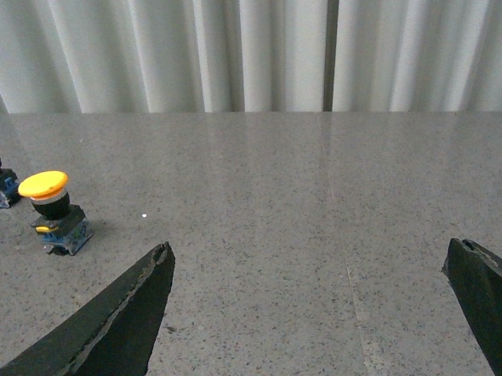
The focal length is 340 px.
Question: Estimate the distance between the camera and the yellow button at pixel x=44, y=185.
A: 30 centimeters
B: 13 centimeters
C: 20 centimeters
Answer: A

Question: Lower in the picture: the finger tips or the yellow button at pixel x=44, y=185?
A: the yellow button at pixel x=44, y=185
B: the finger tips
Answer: B

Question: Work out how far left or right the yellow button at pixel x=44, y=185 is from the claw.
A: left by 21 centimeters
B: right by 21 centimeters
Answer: A

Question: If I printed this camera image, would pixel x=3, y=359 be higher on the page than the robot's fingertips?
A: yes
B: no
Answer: B

